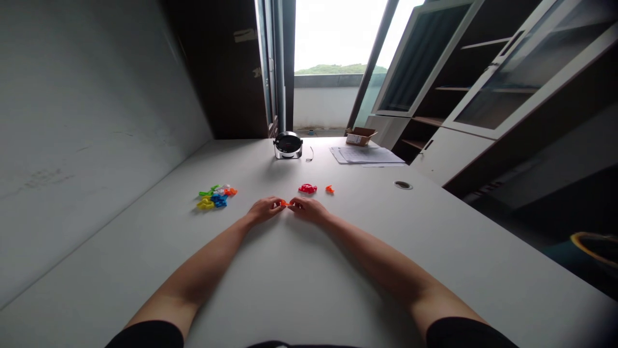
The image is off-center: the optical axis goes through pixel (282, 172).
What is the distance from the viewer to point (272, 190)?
0.605 m

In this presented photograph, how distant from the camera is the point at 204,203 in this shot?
0.544 meters

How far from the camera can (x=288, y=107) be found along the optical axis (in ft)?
6.375

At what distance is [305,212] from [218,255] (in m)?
0.259

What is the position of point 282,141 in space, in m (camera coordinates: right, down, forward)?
(0.000, -0.209, 0.758)

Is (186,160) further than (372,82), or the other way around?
(372,82)

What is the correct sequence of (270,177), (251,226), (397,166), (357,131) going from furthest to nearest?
(357,131), (397,166), (270,177), (251,226)

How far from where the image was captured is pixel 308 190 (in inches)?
23.00

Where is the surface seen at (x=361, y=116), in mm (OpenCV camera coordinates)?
(1076, -1021, 2041)

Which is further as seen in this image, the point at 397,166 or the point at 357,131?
the point at 357,131

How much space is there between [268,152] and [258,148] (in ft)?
0.334

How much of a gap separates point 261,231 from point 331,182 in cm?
38.0

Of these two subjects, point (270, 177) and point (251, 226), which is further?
point (270, 177)

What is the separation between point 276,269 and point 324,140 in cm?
100.2

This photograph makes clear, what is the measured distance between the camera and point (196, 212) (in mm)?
529

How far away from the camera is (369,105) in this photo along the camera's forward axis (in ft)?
6.198

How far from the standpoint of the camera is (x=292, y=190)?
60.3 centimetres

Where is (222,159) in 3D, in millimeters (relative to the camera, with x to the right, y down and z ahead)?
(-342, -101, 855)

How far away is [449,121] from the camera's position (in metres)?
1.317

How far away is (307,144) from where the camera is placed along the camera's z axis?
101.6 cm

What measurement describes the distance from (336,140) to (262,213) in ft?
2.980

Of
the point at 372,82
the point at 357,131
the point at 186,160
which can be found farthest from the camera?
the point at 372,82

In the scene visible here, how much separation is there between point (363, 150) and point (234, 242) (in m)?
0.920
